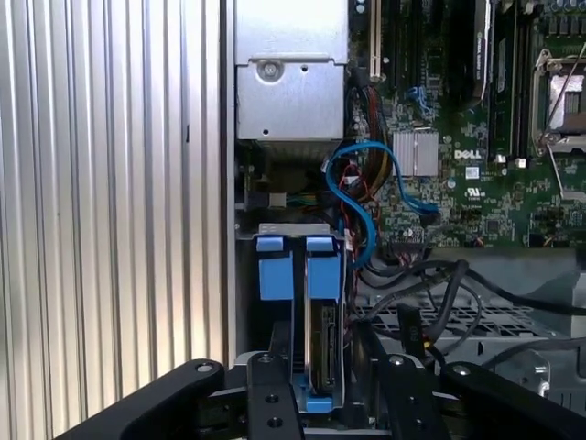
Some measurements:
The spot at pixel <203, 237> is how far from the disk @ <322, 352>?
1) 12.3 cm
2) 19.4 cm
2
The spot at pixel <324, 187> is how far from the spot at pixel <395, 207>?
1) 8.4 cm
2) 15.8 cm
1
The spot at pixel <546, 355> is how far from the spot at pixel <347, 180>?
1) 21.2 cm
2) 38.1 cm
1
The spot at pixel <356, 77> is how far from the spot at pixel <386, 263>?
1) 6.6 cm
2) 10.9 cm
3) 29.6 cm
4) 17.9 cm
4
Is the disk @ <322, 352> in excess of 10 cm from the lens?
1) No
2) Yes
2
the spot at pixel <203, 237> further than 30 cm from cam
1) Yes
2) No
1
Which lies at a shorter distance from the camera: the spot at pixel <356, 77> or the spot at pixel <395, 207>?
1) the spot at pixel <356, 77>
2) the spot at pixel <395, 207>
1
